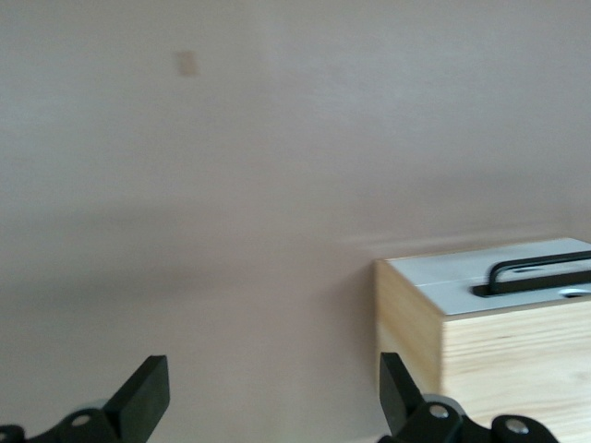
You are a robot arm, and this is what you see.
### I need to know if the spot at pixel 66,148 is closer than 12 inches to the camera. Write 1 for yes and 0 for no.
0

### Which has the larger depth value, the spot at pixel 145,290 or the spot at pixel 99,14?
The farther one is the spot at pixel 145,290.

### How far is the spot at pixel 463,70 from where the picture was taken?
Close to 20 inches.

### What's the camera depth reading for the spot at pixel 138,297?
I'd say 21 inches.

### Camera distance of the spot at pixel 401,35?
Around 19 inches.

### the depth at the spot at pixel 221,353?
It's roughly 22 inches from the lens.

